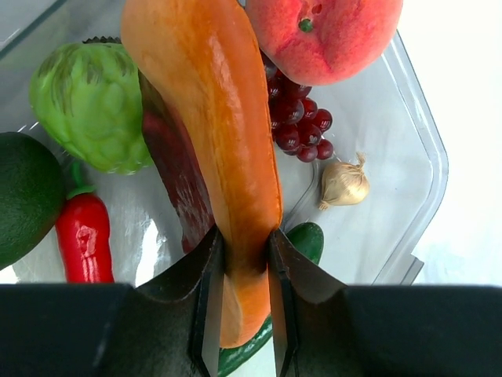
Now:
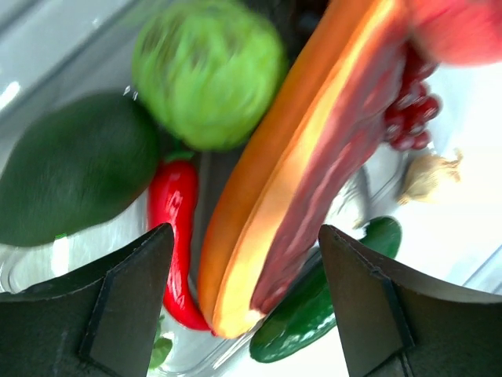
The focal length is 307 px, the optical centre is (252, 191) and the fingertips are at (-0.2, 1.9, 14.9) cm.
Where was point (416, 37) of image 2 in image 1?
[276, 65]
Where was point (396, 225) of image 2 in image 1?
[316, 228]
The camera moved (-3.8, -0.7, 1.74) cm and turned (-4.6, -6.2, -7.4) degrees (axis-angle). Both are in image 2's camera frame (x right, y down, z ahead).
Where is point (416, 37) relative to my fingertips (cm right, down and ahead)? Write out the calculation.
Match in image 1: (276, 65)
Lens distortion: small
Corrected for the turn = (276, 65) rotated by (4.6, 6.2, 7.4) degrees = (330, 39)
Parallax in x = 330 − 416 = -86 px
Pixels from centre = 330 − 252 = 78 px
Depth = (focal length × move right − pixels from centre × move ahead) / parallax = (307 × (-3.8) − 78 × 1.74) / (-86) = (-1166.6 − 135.72) / (-86) = -1302.32 / (-86) = 15.1 cm
Right of the camera ≈ 8.2 cm
Down from the camera ≈ -7.6 cm
From the fingertips = (right, down, depth) − fingertips = (8.2, -7.6, 15.1) − (-0.2, 1.9, 14.9) = (8.4, -9.5, 0.2) cm
Is that point where the fingertips would close? no
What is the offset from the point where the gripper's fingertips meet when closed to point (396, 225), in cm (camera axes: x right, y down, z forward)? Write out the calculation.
Match in image 1: (316, 228)
Lens distortion: small
Corrected for the turn = (316, 228) rotated by (4.6, 6.2, 7.4) degrees = (347, 214)
Parallax in x = 347 − 396 = -49 px
Pixels from centre = 347 − 252 = 95 px
Depth = (focal length × move right − pixels from centre × move ahead) / parallax = (307 × (-3.8) − 95 × 1.74) / (-49) = (-1166.6 − 165.3) / (-49) = -1331.9 / (-49) = 27.2 cm
Right of the camera = (x − centre x) × depth / focal length = (396 − 252) × 27.2 / 307 = 12.8 cm
Down from the camera = (y − centre y) × depth / focal length = (225 − 191) × 27.2 / 307 = 3.0 cm
From the fingertips = (right, down, depth) − fingertips = (12.8, 3.0, 27.2) − (-0.2, 1.9, 14.9) = (13.0, 1.1, 12.3) cm
Is that point where the fingertips would close? no
